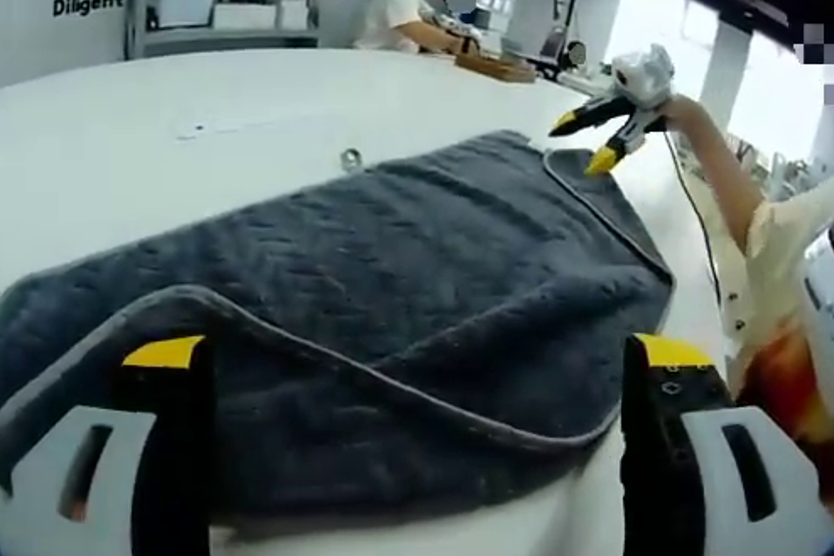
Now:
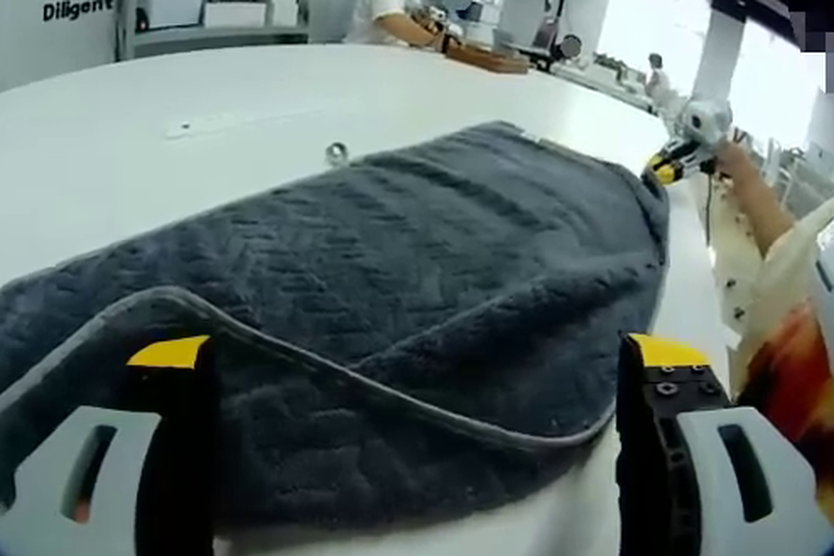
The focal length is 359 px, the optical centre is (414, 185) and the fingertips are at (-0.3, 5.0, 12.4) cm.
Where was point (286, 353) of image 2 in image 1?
[309, 352]
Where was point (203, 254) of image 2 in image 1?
[222, 255]
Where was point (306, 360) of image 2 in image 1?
[329, 359]
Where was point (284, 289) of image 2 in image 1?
[303, 291]
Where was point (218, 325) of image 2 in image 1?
[242, 324]
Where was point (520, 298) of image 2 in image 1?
[530, 303]
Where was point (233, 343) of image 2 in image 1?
[256, 342]
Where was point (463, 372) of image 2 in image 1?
[475, 373]
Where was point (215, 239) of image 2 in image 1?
[234, 240]
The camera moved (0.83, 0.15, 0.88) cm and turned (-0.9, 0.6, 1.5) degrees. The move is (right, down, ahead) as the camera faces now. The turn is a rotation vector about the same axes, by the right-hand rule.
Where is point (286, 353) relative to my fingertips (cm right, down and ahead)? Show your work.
In image 1: (309, 352)
Lens distortion: too large to triangulate
Estimated depth ≈ 14.2 cm
Right of the camera ≈ -5.8 cm
Down from the camera ≈ 7.6 cm
From the fingertips = (right, down, depth) - fingertips = (-5.8, 7.6, 14.2) - (-0.3, 5.0, 12.4) = (-5.5, 2.6, 1.8) cm
If I closed now, would that point be between the fingertips? no
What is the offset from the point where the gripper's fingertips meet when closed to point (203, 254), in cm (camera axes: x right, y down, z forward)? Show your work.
In image 1: (222, 255)
Lens distortion: too large to triangulate
Estimated depth ≈ 19.3 cm
Right of the camera ≈ -13.2 cm
Down from the camera ≈ 4.3 cm
From the fingertips = (right, down, depth) - fingertips = (-13.2, 4.3, 19.3) - (-0.3, 5.0, 12.4) = (-12.9, -0.7, 6.9) cm
If I closed now, would that point be between the fingertips? no
